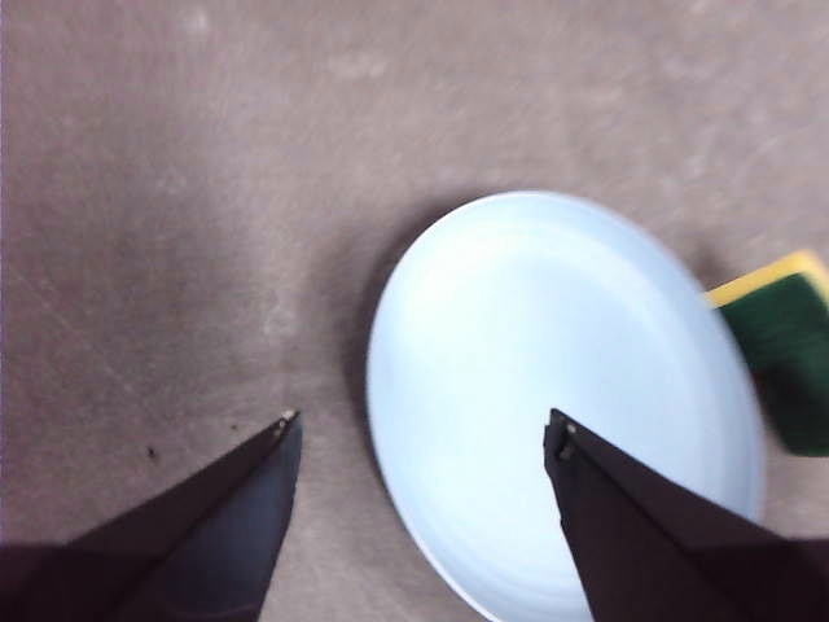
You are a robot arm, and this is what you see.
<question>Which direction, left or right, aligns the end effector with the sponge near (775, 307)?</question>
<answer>Right.</answer>
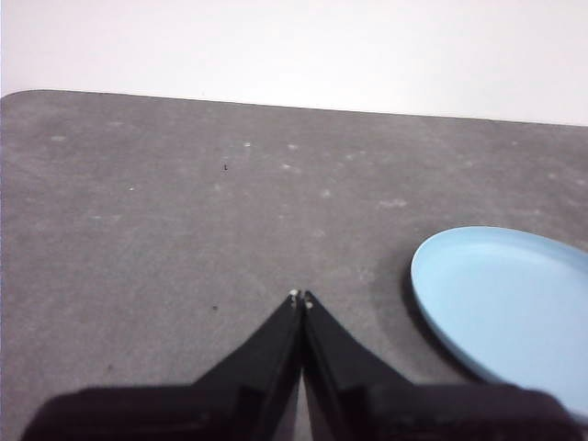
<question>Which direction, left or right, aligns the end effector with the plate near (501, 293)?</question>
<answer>Right.</answer>
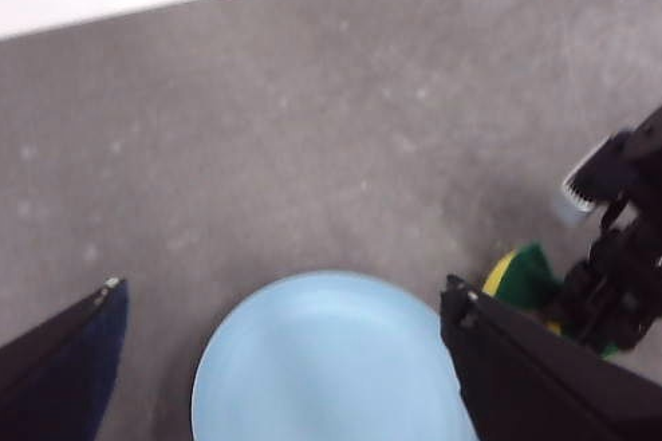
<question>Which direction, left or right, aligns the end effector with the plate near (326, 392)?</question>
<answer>Right.</answer>
